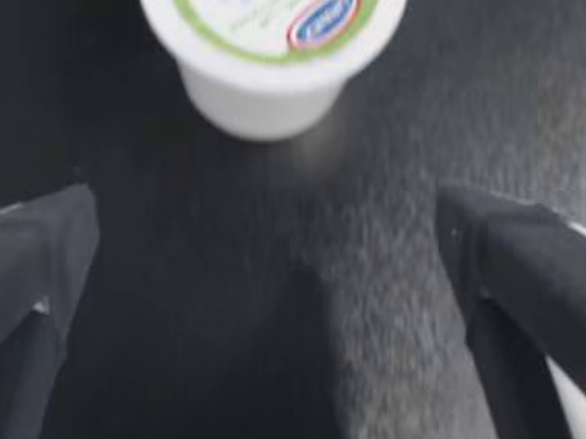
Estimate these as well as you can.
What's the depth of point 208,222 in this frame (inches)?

8.0 in

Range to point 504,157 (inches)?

8.3 in

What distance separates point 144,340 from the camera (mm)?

196 mm

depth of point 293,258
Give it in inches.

8.0 in

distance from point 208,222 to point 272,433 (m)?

0.044 m

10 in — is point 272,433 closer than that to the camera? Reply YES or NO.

YES

